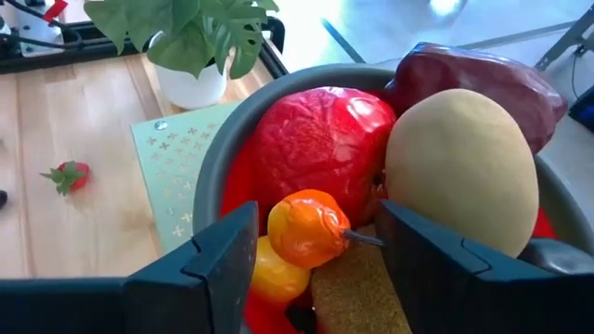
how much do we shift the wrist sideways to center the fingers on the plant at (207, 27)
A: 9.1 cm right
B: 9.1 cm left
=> B
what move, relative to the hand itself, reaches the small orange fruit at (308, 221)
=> 0.5 cm left; 0.6 cm down; 0.6 cm forward.
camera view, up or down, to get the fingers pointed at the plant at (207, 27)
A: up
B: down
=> A
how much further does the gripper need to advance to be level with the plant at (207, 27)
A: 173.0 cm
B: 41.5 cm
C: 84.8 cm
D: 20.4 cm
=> D
